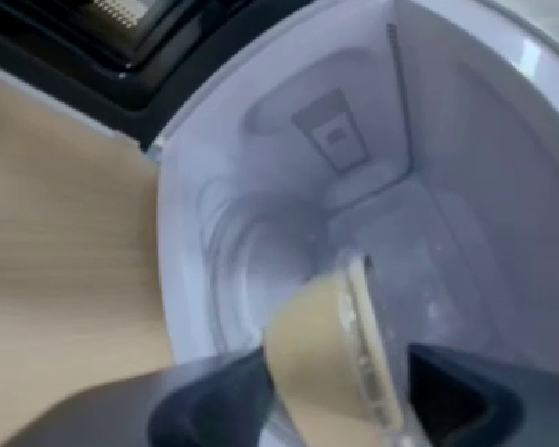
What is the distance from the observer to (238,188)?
179 millimetres

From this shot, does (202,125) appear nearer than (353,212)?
Yes

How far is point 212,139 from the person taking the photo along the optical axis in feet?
0.51

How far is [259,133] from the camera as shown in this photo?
6.56 inches

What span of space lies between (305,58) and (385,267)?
262 millimetres

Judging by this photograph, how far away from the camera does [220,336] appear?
0.330ft

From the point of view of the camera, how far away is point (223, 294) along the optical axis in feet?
0.39

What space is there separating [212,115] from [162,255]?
0.10 m

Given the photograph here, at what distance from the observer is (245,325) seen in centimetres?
11.9

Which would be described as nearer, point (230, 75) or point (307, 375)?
point (307, 375)

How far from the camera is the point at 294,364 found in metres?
0.07

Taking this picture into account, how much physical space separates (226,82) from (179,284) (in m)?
0.13

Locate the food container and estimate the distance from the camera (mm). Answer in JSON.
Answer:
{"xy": [318, 375], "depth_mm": 62}

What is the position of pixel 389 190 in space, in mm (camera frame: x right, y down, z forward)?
(164, -54, 286)

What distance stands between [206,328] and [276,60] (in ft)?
0.52

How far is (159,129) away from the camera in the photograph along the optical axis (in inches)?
6.04

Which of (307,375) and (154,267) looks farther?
(154,267)

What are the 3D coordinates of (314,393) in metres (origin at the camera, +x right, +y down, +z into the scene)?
(0.009, 0.061, 0.061)
